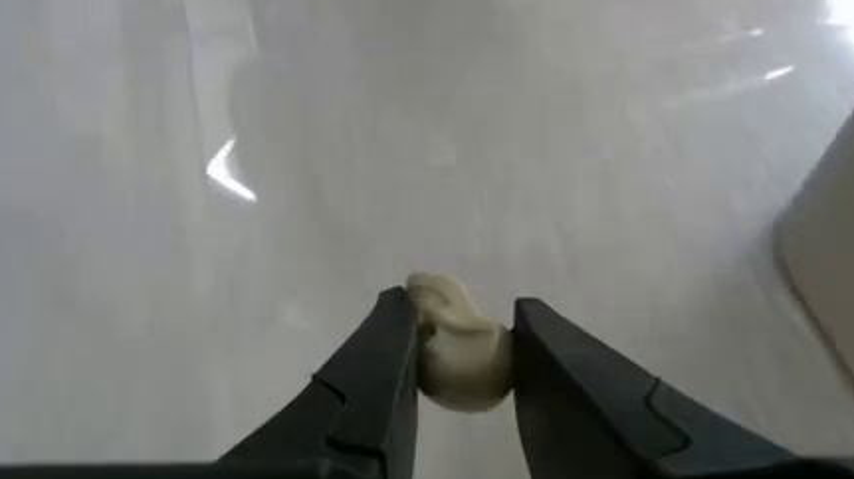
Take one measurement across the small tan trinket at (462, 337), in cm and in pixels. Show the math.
Actual span: about 2.4 cm
Opposite edges: (454, 278), (473, 412)
Span in the image = sqrt((473 - 454)^2 + (412 - 278)^2) = 135 px
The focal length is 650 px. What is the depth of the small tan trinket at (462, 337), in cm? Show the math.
Depth = focal length * actual span / span in the image = 650 * 2.4 / 135 = 11.6 cm
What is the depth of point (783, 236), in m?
0.184
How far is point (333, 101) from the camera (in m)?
0.217
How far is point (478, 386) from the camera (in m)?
0.107
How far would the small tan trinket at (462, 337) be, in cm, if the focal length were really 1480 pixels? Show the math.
Depth = focal length * actual span / span in the image = 1480 * 2.4 / 135 = 26.3 cm
